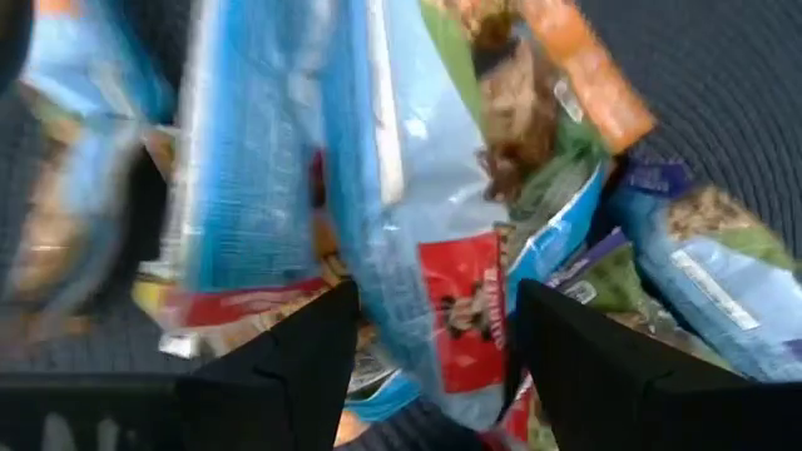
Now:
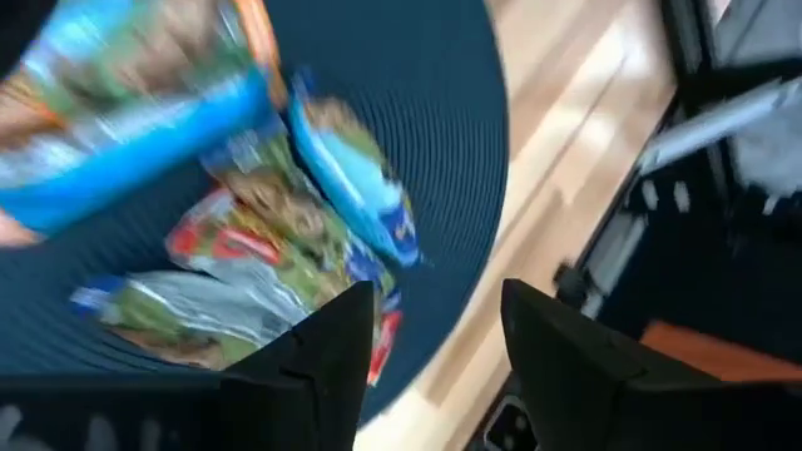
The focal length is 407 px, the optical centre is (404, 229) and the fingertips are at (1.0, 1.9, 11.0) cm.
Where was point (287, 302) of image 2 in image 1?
out of view
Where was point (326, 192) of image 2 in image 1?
[697, 327]
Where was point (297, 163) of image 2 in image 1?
[650, 292]
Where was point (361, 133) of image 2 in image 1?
[751, 228]
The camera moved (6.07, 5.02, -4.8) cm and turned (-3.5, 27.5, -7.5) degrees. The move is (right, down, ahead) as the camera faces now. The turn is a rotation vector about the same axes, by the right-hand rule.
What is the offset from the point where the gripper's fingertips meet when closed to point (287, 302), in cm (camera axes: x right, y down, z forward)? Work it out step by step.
In image 1: out of view, so can't triangulate
Depth ≈ 20.6 cm
Right of the camera = (x - centre x) * depth / focal length = (287 - 404) * 20.6 / 407 = -5.9 cm
Down from the camera = (y - centre y) * depth / focal length = (302 - 229) * 20.6 / 407 = 3.7 cm
From the fingertips = (right, down, depth) - fingertips = (-5.9, 3.7, 20.6) - (1.0, 1.9, 11.0) = (-6.9, 1.8, 9.6) cm
Would the fingertips close on that exact spot? no
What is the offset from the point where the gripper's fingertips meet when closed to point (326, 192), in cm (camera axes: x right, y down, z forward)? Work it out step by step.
In image 1: (697, 327)
Lens distortion: small
With the camera's turn undone = (697, 327) rotated by (3.5, -27.5, 7.5) degrees = (451, 305)
Parallax in x = 451 - 326 = 125 px
Pixels from centre = 451 - 404 = 47 px
Depth = (focal length * move right - pixels from centre * move ahead) / parallax = (407 * 6.07 - 47 * (-4.8)) / 125 = (2470.49 - (-225.6)) / 125 = 2696.09 / 125 = 21.6 cm
Right of the camera = (x - centre x) * depth / focal length = (326 - 404) * 21.6 / 407 = -4.1 cm
Down from the camera = (y - centre y) * depth / focal length = (192 - 229) * 21.6 / 407 = -2.0 cm
From the fingertips = (right, down, depth) - fingertips = (-4.1, -2.0, 21.6) - (1.0, 1.9, 11.0) = (-5.1, -3.9, 10.6) cm
Would the fingertips close on that exact spot? no
